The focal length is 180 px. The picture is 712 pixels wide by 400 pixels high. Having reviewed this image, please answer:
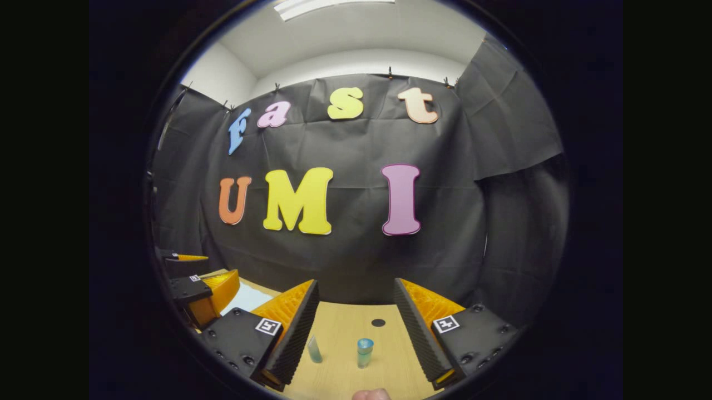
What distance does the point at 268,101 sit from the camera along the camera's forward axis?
0.85 metres

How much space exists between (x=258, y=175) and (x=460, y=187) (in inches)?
38.00

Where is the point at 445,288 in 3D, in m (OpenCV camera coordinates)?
(0.401, 0.355, 0.677)

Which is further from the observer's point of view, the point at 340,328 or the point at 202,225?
the point at 202,225

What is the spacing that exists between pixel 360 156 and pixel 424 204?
339mm

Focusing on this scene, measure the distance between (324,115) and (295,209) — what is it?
1.773ft

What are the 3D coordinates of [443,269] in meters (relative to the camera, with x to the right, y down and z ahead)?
(0.375, 0.252, 0.678)

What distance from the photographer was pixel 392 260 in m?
0.71

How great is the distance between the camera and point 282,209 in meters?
0.78

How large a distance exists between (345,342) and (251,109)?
1.52 metres

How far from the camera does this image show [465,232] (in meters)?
0.67

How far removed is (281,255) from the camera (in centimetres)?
79.1

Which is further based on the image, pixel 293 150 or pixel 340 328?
pixel 293 150

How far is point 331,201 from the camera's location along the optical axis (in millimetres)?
735

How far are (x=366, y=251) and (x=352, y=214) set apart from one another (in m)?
0.18

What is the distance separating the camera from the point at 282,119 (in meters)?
0.82

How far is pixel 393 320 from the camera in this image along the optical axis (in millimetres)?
615

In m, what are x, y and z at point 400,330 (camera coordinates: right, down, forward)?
(0.174, 0.482, 0.539)

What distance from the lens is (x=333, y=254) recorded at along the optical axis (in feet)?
2.41

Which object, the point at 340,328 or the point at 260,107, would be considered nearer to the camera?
the point at 340,328

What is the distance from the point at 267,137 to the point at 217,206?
573 mm
